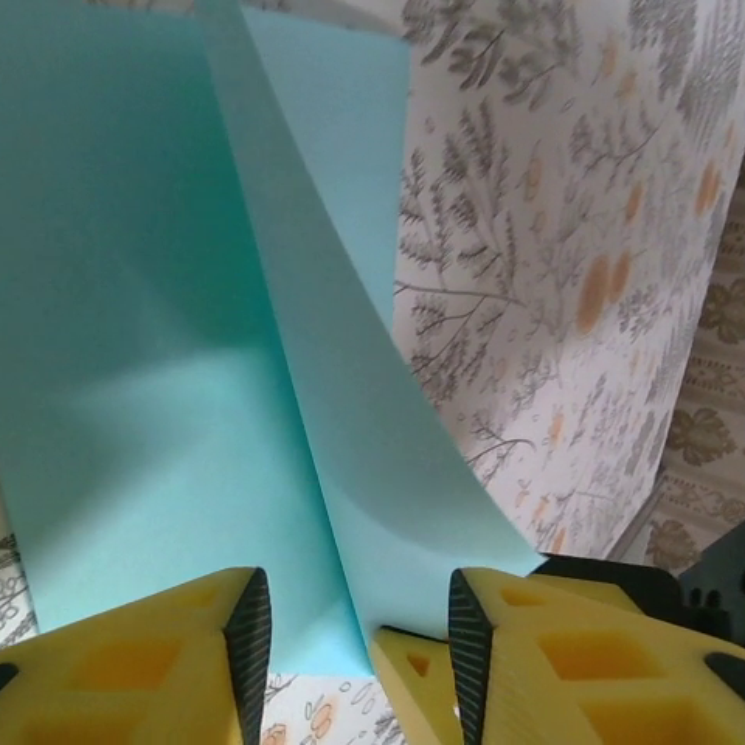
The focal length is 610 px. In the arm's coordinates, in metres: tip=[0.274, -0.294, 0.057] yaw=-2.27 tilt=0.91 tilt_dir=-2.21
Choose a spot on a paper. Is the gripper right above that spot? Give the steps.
Paper: pixel (154, 450)
Spot straight below the gripper: (186, 499)
Gap right in the image ≈ -0.006 m
Gap up in the image ≈ 0.013 m
Image right, in the arm's axes = (cos(yaw), sin(yaw)) = (cos(-2.27), sin(-2.27)) = (-0.644, -0.765)
Image up, in the arm's axes = (-sin(yaw), cos(yaw)) = (0.765, -0.644)
Move = gap right × image right + gap up × image up = -0.006 × (-0.644, -0.765) + 0.013 × (0.765, -0.644) = (0.014, -0.004) m
Goal = tip + move = (0.274, -0.294) + (0.014, -0.004) = (0.288, -0.298) m
Distance to move = √(0.014² + (-0.004)²) = 0.015 m
Lined up (within 0.02 m)? 0.015 < 0.02, so yes
